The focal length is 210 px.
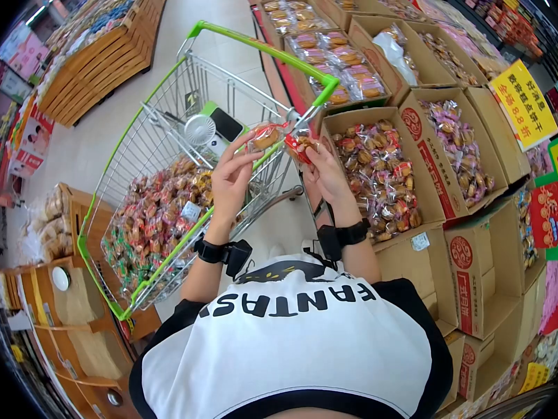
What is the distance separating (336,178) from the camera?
1.195 feet

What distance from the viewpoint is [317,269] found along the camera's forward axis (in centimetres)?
36.7

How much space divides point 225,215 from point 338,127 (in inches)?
19.17

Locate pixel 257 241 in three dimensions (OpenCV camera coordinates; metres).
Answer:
(-0.135, 0.195, 1.305)

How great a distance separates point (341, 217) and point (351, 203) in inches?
1.44

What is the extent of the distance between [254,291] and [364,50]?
2.662 feet

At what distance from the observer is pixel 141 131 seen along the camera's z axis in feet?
2.11

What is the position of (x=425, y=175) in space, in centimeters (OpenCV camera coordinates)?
(44.5, -9.9, 53.7)

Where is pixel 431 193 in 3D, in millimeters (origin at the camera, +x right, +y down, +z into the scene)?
(461, -44, 528)

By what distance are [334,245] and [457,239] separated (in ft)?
1.37

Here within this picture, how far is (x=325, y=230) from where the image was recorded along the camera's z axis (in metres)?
0.38

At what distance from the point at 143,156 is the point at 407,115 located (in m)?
0.97

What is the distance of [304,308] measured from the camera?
228 mm

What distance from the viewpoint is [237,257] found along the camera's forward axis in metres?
0.36

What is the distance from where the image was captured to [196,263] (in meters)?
0.35

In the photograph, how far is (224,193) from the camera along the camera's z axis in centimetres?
31.7

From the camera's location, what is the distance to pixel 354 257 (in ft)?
1.23

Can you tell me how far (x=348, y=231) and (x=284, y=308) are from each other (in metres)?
0.20
